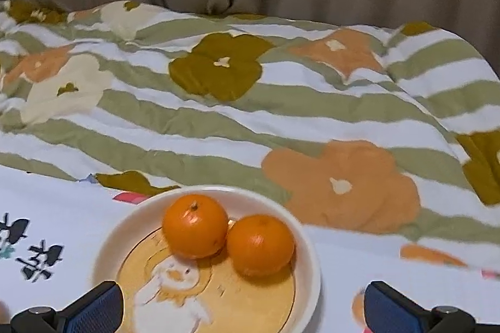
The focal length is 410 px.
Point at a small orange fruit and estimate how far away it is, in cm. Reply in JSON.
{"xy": [196, 220], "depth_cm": 35.4}
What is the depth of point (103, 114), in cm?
86.6
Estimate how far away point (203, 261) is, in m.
0.373
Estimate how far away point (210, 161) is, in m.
0.743
